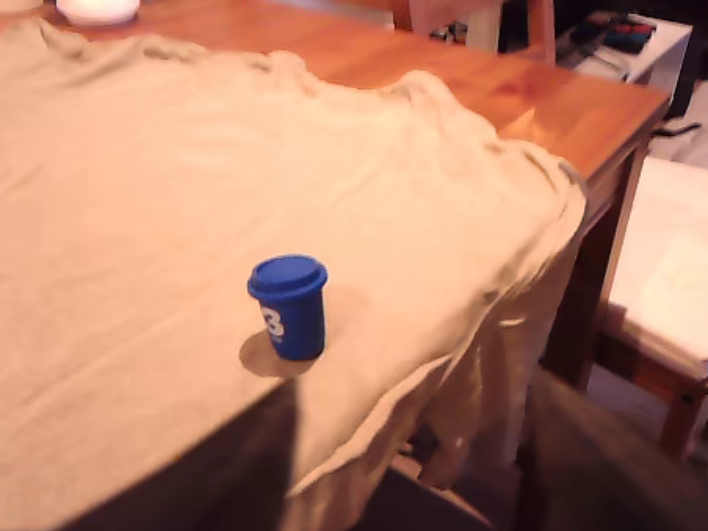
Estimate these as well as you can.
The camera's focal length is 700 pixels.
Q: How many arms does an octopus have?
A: An octopus has eight arms.
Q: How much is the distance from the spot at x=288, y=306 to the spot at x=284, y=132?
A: about 0.253 metres
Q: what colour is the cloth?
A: The cloth is beige.
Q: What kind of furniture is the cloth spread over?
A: It's spread over a wooden table.
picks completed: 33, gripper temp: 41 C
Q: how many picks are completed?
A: 33 picks
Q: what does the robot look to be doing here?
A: Probably reaching for a small item
